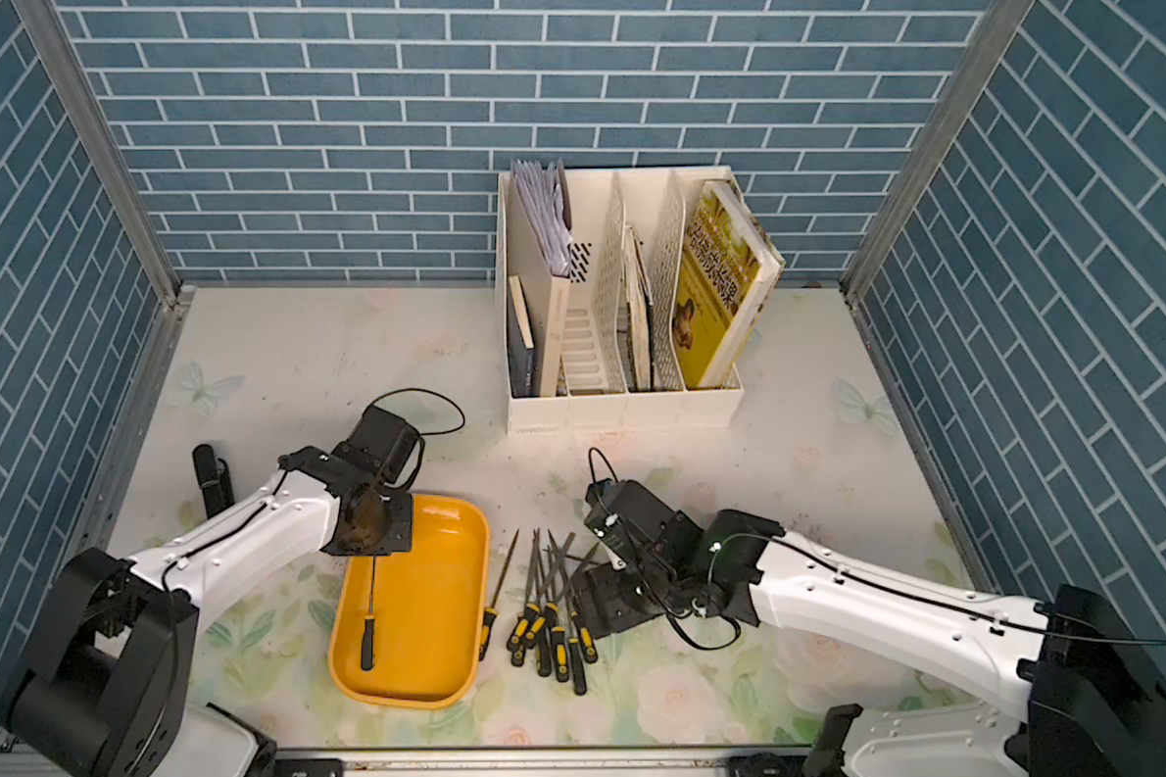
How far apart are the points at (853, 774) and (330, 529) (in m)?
0.503
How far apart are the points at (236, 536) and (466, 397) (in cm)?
58.9
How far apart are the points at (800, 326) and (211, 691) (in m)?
1.014
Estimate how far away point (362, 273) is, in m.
1.263
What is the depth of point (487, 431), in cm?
105.2
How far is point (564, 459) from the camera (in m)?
1.022
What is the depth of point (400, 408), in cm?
108.4
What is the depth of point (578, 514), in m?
0.968
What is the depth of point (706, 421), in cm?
104.0
